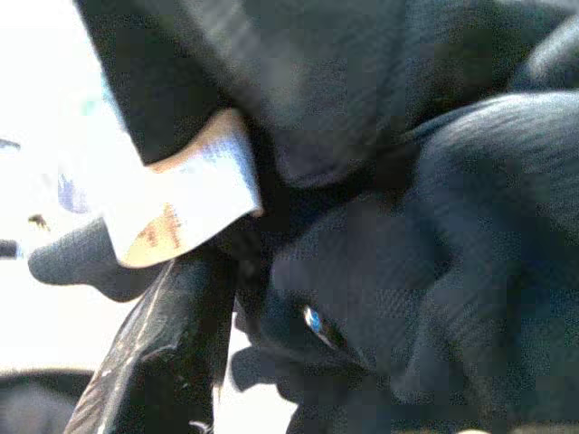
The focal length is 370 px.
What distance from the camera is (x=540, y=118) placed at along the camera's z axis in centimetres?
4.9

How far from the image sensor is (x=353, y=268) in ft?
0.217

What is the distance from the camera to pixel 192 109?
6.1 cm

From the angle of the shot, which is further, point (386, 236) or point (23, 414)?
point (23, 414)

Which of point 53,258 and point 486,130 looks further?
point 53,258

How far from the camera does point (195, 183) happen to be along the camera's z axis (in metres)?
0.065

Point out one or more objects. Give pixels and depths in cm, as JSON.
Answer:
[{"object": "white care label", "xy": [185, 204], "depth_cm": 6.7}]

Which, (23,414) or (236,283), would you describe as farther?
(23,414)

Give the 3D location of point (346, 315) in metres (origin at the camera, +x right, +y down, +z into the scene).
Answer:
(0.010, 0.019, 0.069)

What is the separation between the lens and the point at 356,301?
0.217ft

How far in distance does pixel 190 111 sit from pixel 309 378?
9.0cm

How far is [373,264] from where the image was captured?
6.3cm

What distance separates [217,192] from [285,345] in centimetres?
4.6

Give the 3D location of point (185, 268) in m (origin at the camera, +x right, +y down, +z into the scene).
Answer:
(-0.020, 0.011, 0.070)

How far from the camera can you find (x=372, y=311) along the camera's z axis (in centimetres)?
6.4

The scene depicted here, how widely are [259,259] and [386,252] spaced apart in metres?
0.031

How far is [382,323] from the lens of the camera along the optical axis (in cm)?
6.3

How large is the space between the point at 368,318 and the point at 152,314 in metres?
0.038
